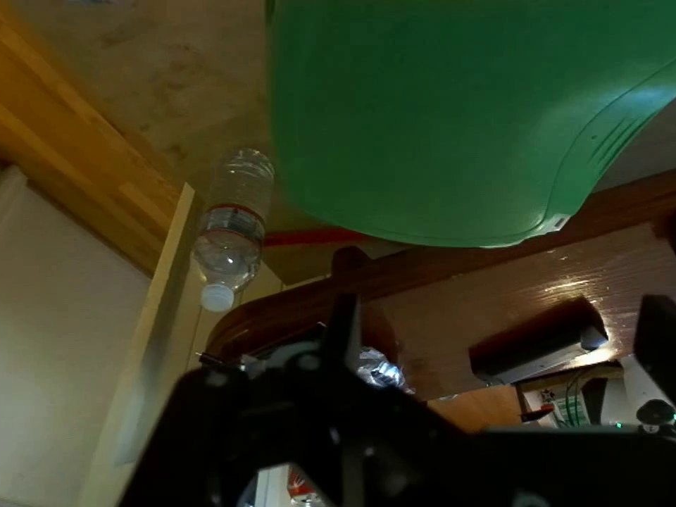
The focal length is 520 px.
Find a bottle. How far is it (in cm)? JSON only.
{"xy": [227, 247], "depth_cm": 48.4}
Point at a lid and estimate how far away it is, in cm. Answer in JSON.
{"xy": [217, 296], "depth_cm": 46.9}
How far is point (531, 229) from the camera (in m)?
0.364
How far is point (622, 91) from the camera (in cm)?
28.0
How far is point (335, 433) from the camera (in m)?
0.099
